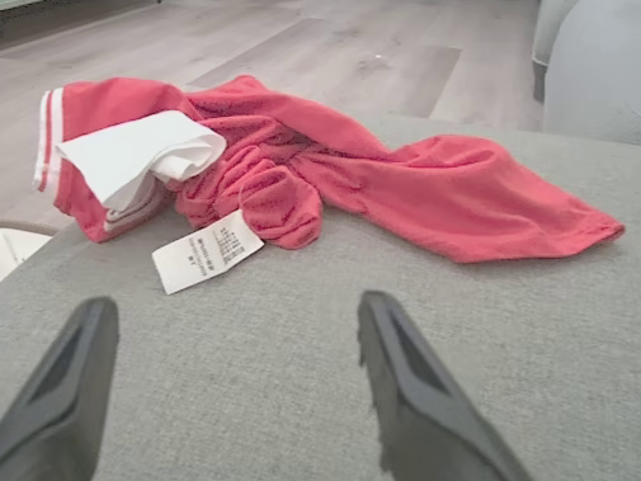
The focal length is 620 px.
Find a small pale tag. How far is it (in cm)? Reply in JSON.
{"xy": [192, 259], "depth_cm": 32.3}
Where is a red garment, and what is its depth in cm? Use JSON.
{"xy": [446, 192], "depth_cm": 33.3}
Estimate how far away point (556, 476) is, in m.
0.227
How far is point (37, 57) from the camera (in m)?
2.159
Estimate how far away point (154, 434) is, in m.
0.254
